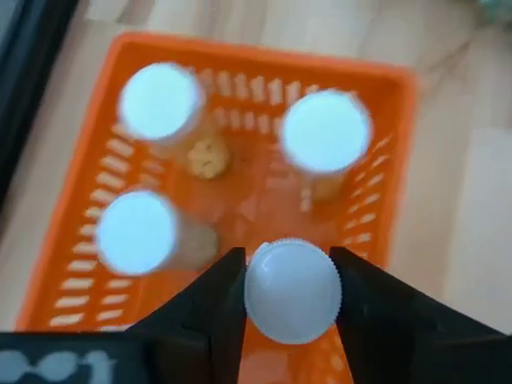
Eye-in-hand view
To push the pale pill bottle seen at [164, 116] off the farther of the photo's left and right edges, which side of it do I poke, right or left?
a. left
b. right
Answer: a
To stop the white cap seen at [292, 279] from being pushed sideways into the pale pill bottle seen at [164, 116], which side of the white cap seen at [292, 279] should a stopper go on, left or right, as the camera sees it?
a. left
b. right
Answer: a
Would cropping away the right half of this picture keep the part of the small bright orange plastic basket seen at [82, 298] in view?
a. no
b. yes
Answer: b
